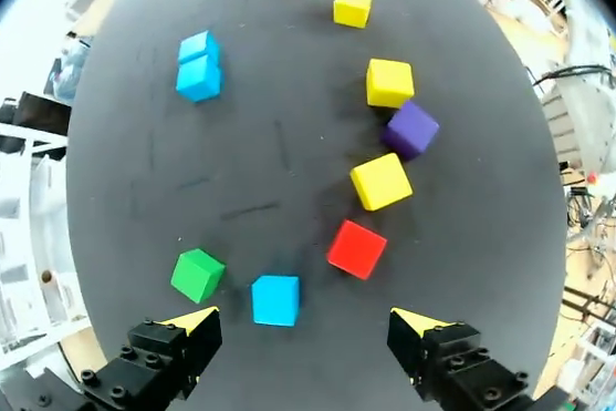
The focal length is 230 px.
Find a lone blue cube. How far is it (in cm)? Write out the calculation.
Position in the image: (275, 300)
Edge pixels: (251, 300), (299, 300)
Apparent size = 299 - 251 = 48 px
Real size ≈ 3.4 cm
Depth = focal length × real size / apparent size = 230 × 3.4 / 48 = 16.3 cm
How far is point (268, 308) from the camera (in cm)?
15.5
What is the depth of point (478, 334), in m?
0.06
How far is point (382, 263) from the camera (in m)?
0.17
